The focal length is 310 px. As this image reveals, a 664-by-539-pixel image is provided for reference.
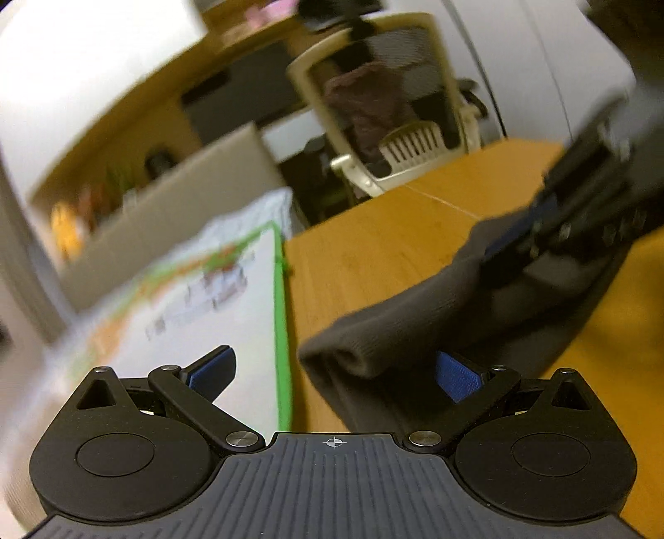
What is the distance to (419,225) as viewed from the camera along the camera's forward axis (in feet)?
1.623

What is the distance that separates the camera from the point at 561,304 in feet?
0.664

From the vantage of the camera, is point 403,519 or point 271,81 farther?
point 271,81

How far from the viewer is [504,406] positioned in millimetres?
74

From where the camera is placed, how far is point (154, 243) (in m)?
1.414

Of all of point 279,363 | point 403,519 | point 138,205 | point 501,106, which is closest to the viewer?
point 403,519

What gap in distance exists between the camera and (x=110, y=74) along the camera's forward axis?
1.225 metres

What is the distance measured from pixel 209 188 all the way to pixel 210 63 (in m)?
0.922

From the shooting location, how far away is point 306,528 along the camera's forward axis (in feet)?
0.116

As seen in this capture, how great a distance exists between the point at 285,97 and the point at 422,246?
5.457 feet

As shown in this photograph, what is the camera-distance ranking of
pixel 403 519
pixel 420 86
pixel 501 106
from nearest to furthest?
1. pixel 403 519
2. pixel 420 86
3. pixel 501 106

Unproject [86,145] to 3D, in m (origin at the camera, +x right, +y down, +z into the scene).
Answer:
(-1.755, -0.878, 1.478)

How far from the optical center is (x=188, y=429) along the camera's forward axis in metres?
0.057

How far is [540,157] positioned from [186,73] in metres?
1.959

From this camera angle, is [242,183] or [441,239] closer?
[441,239]

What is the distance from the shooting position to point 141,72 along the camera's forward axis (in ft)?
4.140

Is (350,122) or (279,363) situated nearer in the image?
(279,363)

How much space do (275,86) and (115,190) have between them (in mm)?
1398

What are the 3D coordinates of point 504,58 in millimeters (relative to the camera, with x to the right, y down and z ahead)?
(613, -757, 763)

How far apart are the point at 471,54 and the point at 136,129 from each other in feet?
6.861

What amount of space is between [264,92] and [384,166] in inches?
48.44

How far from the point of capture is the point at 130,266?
144.1 cm

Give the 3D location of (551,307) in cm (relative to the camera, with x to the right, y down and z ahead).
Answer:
(18.0, 3.2, 20.4)
